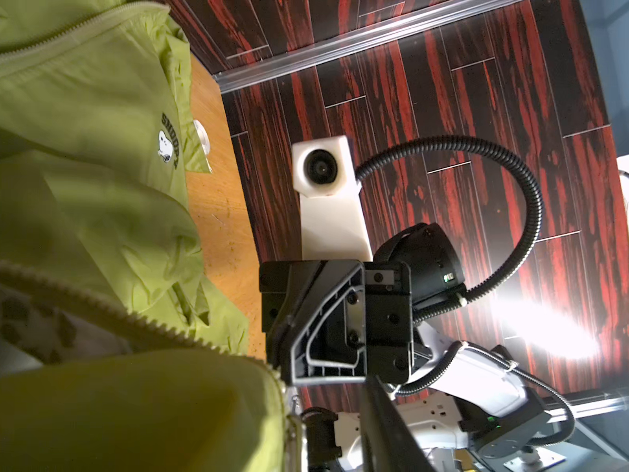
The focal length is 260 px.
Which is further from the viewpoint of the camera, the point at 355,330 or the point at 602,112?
the point at 602,112

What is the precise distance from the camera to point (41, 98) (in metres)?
0.183

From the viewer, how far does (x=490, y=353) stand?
34.7 cm

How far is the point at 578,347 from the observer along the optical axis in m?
0.701

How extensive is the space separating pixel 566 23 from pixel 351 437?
39.89 inches

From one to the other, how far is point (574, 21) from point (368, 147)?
575 mm

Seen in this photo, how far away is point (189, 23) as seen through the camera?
1.766 ft

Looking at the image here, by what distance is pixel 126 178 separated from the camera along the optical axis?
229 mm

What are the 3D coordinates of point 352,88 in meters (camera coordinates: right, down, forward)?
(0.101, -0.368, 0.716)

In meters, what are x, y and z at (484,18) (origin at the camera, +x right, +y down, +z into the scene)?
(0.434, -0.520, 0.683)

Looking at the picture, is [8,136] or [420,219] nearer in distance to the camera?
[8,136]

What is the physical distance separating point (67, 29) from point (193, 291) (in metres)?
0.240

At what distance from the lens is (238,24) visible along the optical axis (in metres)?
0.572

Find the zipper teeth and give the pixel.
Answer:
(89, 294)

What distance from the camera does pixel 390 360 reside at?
0.154 meters

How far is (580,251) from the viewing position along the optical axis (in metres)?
0.680

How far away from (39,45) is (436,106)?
747mm

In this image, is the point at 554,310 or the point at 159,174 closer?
the point at 159,174
